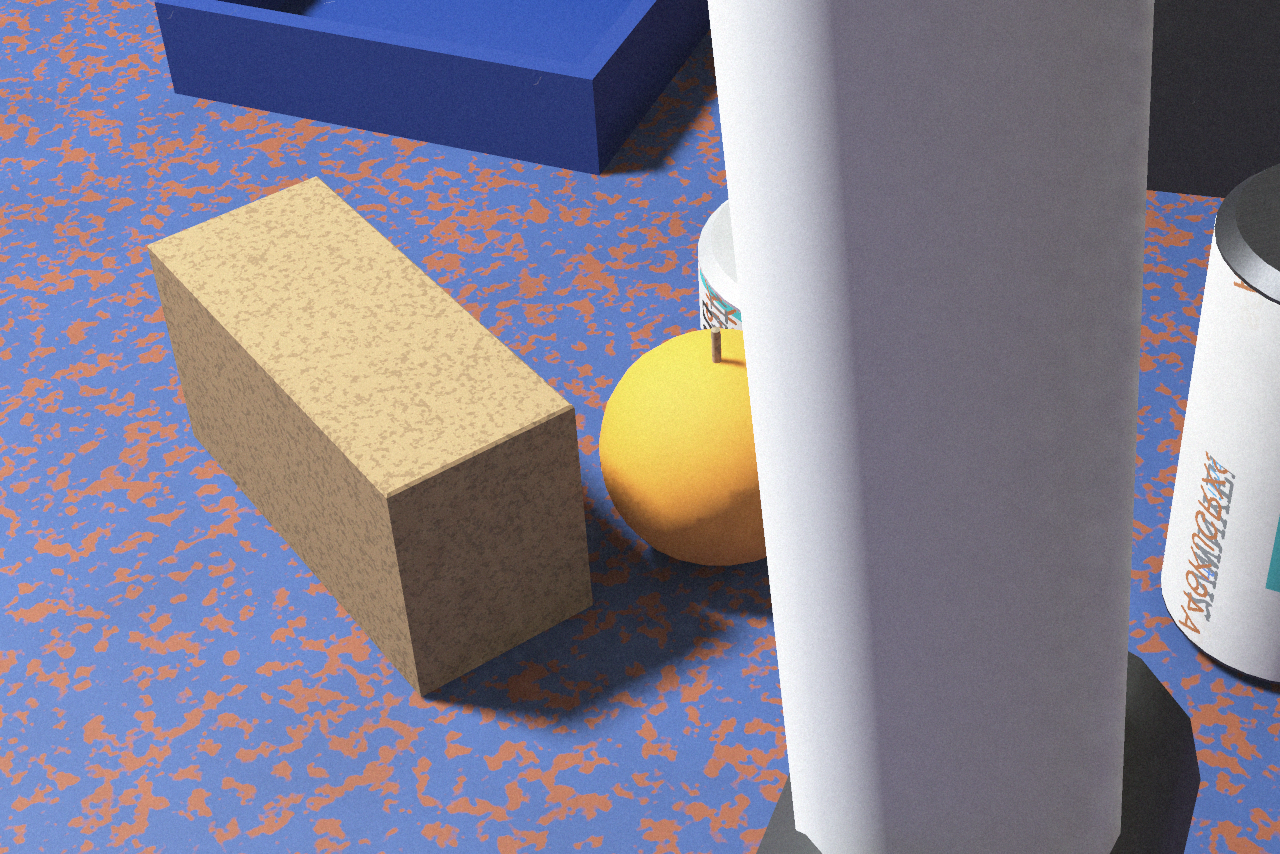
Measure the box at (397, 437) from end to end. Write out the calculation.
Actual size ~ 15.0 cm
Edge pixels: (209, 220), (558, 622)
Size in pixels = sqrt((558 - 209)**2 + (622 - 220)**2) = 532 px
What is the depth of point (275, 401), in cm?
54.4
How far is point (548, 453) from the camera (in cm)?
52.6
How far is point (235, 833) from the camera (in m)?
0.516
